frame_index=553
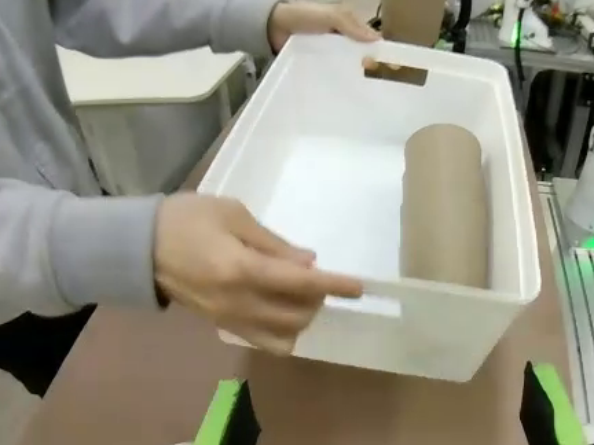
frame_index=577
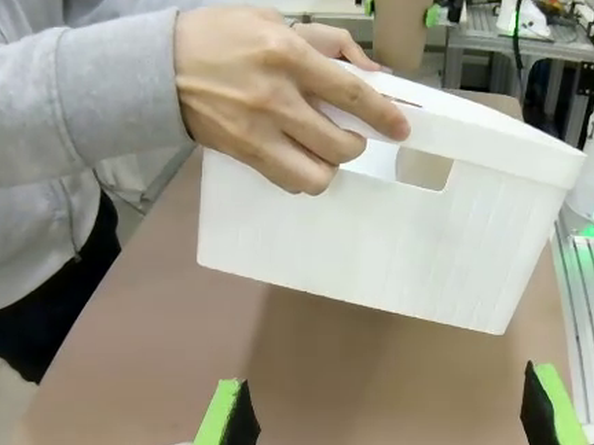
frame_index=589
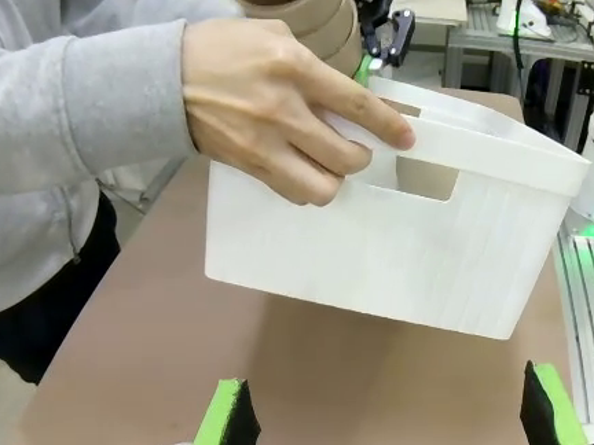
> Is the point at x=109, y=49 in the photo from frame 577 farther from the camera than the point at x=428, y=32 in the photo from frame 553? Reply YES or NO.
NO
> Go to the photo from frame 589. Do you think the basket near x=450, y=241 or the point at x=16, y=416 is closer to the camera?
basket near x=450, y=241
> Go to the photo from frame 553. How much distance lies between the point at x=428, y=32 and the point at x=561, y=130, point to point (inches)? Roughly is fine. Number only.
80
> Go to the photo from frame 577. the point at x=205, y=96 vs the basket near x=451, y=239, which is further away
basket near x=451, y=239
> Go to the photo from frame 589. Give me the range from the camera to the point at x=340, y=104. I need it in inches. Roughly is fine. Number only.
10
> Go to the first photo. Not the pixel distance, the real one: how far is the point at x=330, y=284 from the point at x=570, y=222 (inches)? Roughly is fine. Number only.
32
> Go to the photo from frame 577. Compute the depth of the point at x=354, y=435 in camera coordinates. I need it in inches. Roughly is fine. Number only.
18
